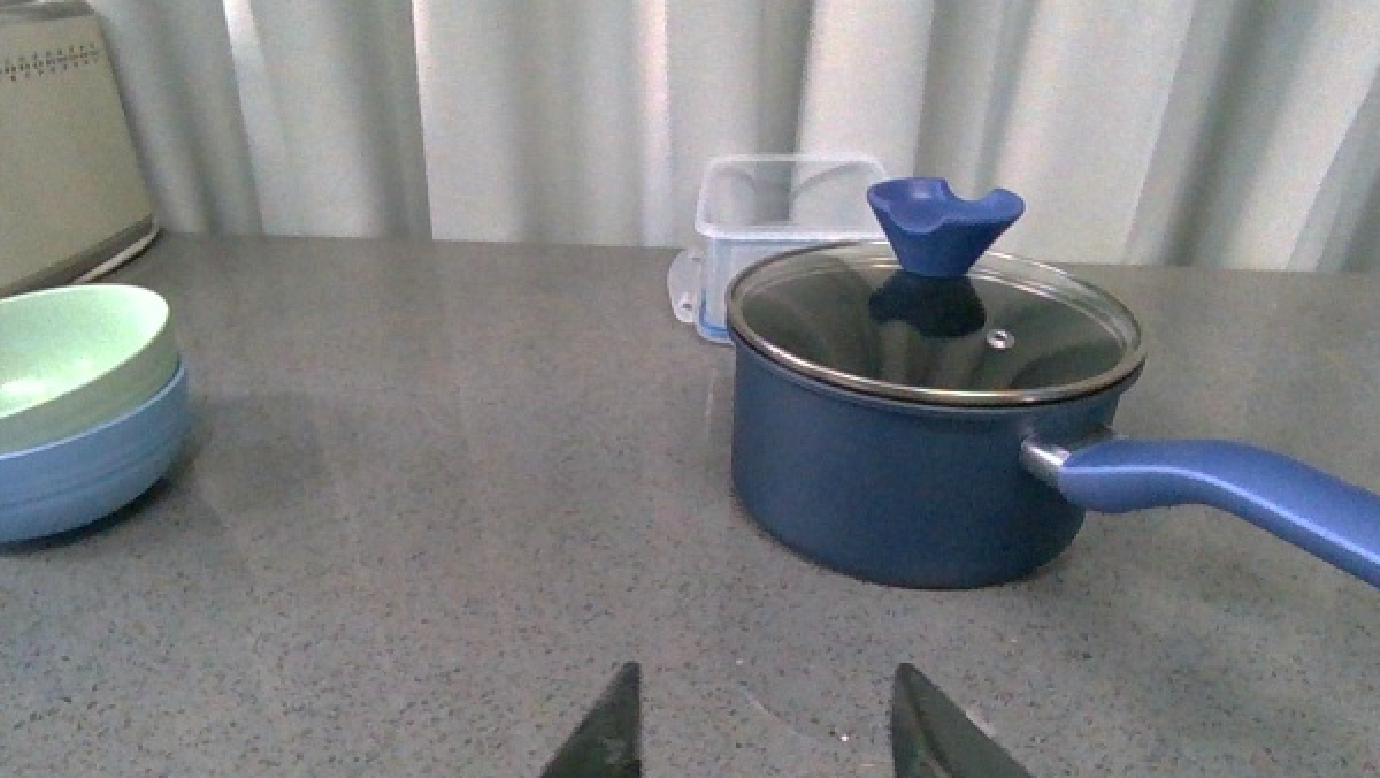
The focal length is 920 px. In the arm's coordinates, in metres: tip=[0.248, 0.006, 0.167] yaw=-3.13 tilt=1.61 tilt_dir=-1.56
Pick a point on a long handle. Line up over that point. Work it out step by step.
Long handle: pixel (1339, 521)
Where the gripper would land: below the picture
Error right in the picture ~ 0.169 m
Error up in the picture ~ 0.131 m
Picture right, in the arm's axes = (cos(yaw), sin(yaw)) = (cos(-3.13), sin(-3.13)) = (-1.000, -0.012)
Picture up, in the arm's axes = (-sin(yaw), cos(yaw)) = (0.012, -1.000)
Move = error right * picture right + error up * picture up = 0.169 * (-1.000, -0.012) + 0.131 * (0.012, -1.000) = (-0.167, -0.133) m
Goal = tip + move = (0.248, 0.006) + (-0.167, -0.133) = (0.081, -0.127) m
Length of the move = sqrt((-0.167)**2 + (-0.133)**2) = 0.213 m
Lined up to begin with (within 0.02 m)? 0.213 >= 0.02, so no
